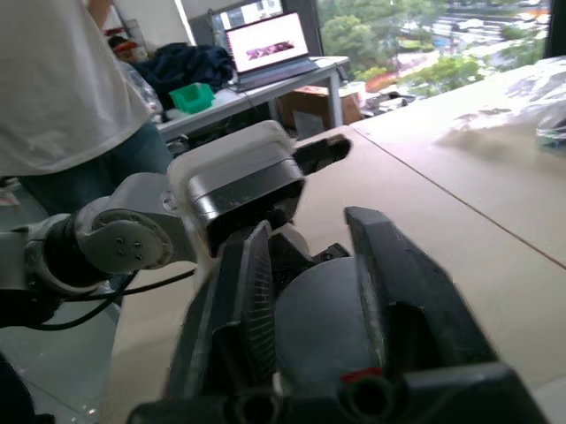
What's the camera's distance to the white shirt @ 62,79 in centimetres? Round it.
89 cm

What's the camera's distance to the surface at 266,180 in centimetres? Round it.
13 cm

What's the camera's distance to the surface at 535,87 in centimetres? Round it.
50 cm

